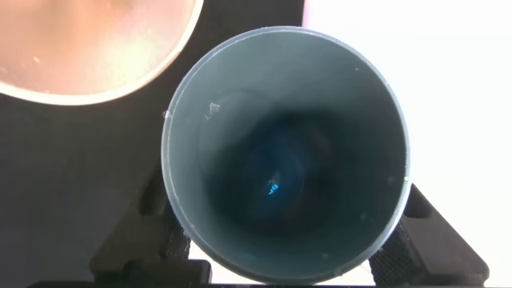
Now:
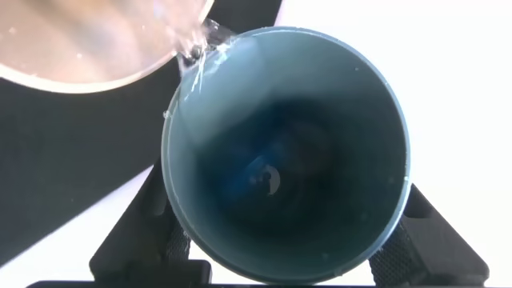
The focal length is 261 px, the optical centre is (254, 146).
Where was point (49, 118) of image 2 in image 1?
[108, 142]
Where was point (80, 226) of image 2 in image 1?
hidden
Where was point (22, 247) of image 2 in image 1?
hidden
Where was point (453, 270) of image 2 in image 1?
on the gripper
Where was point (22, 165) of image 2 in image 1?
[95, 188]
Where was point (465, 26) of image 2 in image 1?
out of view
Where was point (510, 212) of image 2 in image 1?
out of view
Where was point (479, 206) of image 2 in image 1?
out of view
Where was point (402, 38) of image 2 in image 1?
out of view
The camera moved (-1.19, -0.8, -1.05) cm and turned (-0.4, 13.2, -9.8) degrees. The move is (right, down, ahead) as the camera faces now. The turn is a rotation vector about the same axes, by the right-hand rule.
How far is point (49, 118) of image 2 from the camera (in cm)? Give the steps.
Match in image 1: (108, 142)
Lens distortion: small
Corrected for the turn = (108, 142) rotated by (0.4, -13.2, 9.8) degrees = (19, 104)
Parallax in x = 19 − 49 = -30 px
Pixels from centre = 19 − 254 = -235 px
Depth = (focal length × move right − pixels from centre × move ahead) / parallax = (261 × (-1.19) − (-235) × (-1.05)) / (-30) = (-310.59 − 246.75) / (-30) = -557.34 / (-30) = 18.6 cm
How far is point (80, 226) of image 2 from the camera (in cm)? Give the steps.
Match in image 1: hidden, so can't triangulate
Depth ≈ 32.0 cm
